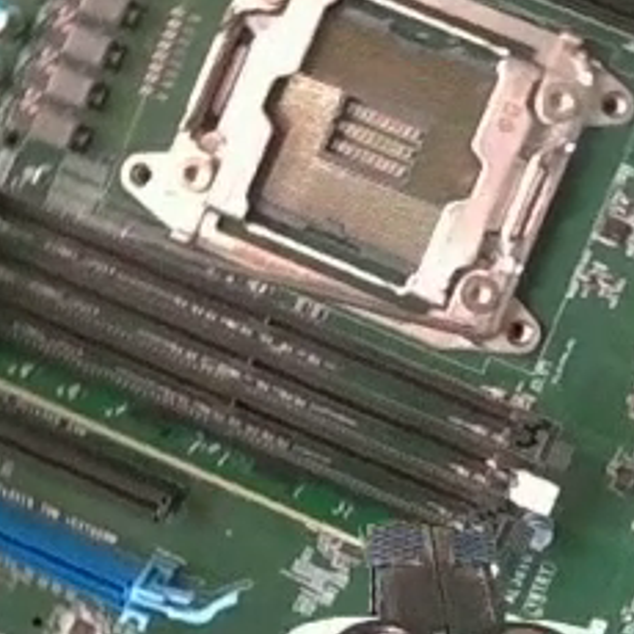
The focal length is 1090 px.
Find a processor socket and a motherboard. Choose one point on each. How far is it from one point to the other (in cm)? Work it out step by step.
Processor socket: at (381, 125), depth ≈ 25.0 cm
Motherboard: at (266, 152), depth ≈ 25.0 cm
Offset in the image plane ≈ 2.7 cm
Depth offset = 25.0 - 25.0 = 0.0 cm
Distance = √(offset in the image plane² + depth offset²) = √(2.7² + 0.0²) = 2.7 cm
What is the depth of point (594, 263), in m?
0.25
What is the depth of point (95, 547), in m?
0.25
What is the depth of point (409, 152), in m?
0.25
